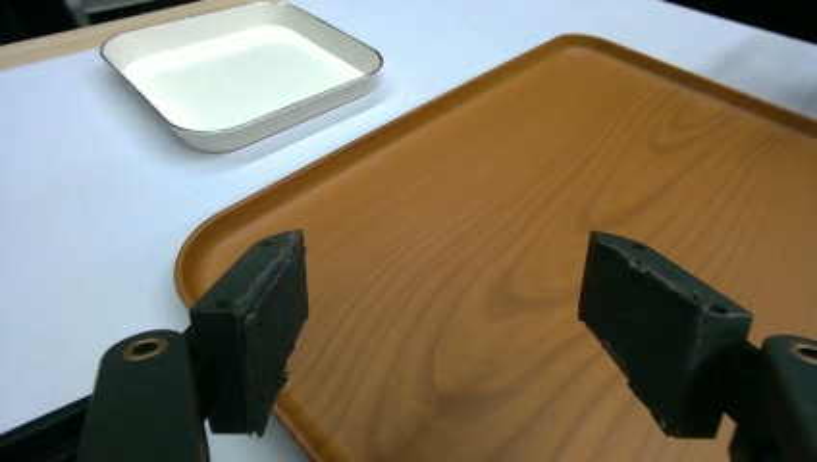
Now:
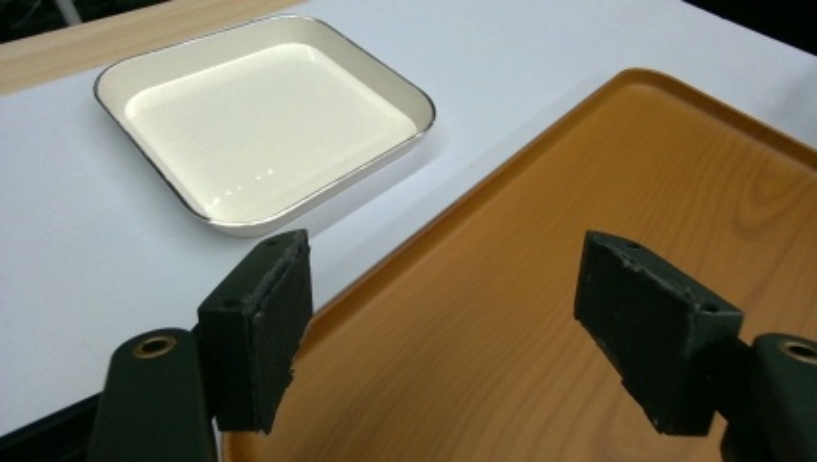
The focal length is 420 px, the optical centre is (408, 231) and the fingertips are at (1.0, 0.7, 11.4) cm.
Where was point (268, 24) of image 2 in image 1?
[250, 8]
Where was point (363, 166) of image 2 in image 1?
[316, 96]
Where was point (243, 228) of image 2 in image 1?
[210, 135]
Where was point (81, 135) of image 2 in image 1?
[91, 88]
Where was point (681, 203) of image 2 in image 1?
[601, 130]
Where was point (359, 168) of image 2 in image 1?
[313, 97]
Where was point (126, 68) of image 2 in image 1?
[129, 38]
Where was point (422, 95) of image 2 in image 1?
[371, 50]
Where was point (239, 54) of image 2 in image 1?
[224, 33]
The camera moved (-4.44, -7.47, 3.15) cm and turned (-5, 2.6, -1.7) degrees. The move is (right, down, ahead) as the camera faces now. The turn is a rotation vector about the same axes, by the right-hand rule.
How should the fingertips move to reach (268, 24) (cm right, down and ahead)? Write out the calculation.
Same point in image 1: (250, 8)
Lens distortion: small
Corrected for the turn = (250, 8) rotated by (5, -2.6, 1.7) degrees = (226, -52)
Parallax in y = -52 - 24 = -76 px
Pixels from centre = -52 - 231 = -283 px
Depth = (focal length * move down - pixels from centre * move ahead) / parallax = (420 * (-7.47) - (-283) * 3.15) / (-76) = (-3137.4 - (-891.45)) / (-76) = -2245.95 / (-76) = 29.6 cm
Right of the camera: about -10.0 cm
Down from the camera: about -14.8 cm
From the fingertips = (right, down, depth) - fingertips = (-10.0, -14.8, 29.6) - (1.0, 0.7, 11.4) = (-11.0, -15.5, 18.2) cm
Would closing now pinch that exact spot? no
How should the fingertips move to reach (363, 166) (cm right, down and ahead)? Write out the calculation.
Same point in image 1: (316, 96)
Lens distortion: small
Corrected for the turn = (316, 96) rotated by (5, -2.6, 1.7) degrees = (297, 49)
Parallax in y = 49 - 166 = -117 px
Pixels from centre = 49 - 231 = -182 px
Depth = (focal length * move down - pixels from centre * move ahead) / parallax = (420 * (-7.47) - (-182) * 3.15) / (-117) = (-3137.4 - (-573.3)) / (-117) = -2564.1 / (-117) = 21.9 cm
Right of the camera = (x - centre x) * depth / focal length = (363 - 408) * 21.9 / 420 = -2.3 cm
Down from the camera = (y - centre y) * depth / focal length = (166 - 231) * 21.9 / 420 = -3.4 cm
From the fingertips = (right, down, depth) - fingertips = (-2.3, -3.4, 21.9) - (1.0, 0.7, 11.4) = (-3.3, -4.1, 10.5) cm
Would closing now pinch that exact spot? no
